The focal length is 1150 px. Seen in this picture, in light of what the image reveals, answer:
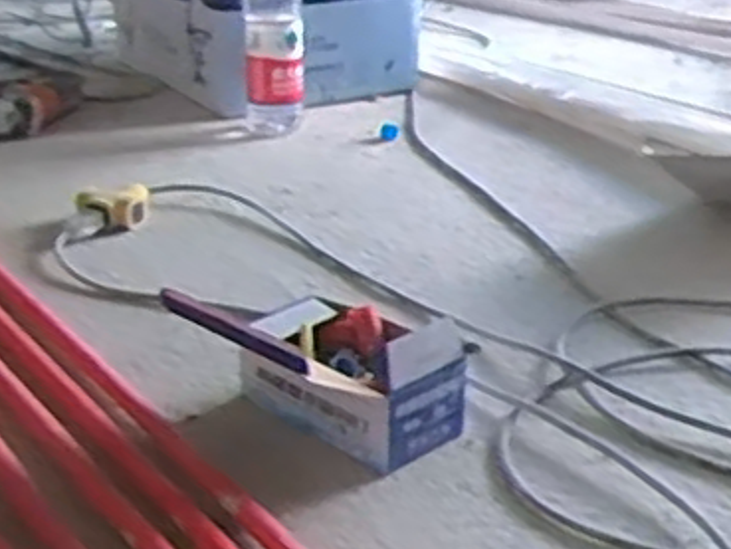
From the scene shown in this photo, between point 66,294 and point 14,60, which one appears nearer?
point 66,294

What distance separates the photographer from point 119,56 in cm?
227.1

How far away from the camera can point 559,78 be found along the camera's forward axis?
188.7 centimetres

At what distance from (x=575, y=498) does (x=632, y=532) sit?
0.057 m

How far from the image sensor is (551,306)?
1200 millimetres

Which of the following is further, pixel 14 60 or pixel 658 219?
pixel 14 60

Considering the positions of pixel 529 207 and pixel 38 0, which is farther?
pixel 38 0

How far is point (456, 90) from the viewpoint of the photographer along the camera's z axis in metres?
2.058

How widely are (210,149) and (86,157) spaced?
0.605ft

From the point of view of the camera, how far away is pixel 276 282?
1296 mm

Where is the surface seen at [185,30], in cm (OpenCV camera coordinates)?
(-30.6, -41.4, 194.7)

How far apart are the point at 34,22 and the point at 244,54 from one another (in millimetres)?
1034

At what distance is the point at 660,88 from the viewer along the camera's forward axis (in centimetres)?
219.1

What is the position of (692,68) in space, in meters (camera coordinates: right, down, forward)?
(0.599, -0.378, 2.171)

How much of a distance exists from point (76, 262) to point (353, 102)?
0.741 metres

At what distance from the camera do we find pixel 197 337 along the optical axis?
3.768ft

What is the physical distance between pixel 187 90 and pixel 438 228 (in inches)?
29.49

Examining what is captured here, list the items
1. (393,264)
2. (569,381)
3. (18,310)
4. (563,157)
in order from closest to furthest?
(569,381)
(18,310)
(393,264)
(563,157)

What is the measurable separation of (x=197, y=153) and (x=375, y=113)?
42.7 centimetres

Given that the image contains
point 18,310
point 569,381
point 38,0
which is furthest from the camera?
point 38,0

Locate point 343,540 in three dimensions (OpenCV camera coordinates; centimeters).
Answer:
(-1.6, 19.4, 83.8)

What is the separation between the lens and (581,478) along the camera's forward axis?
92.8 centimetres

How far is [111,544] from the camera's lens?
2.639 feet
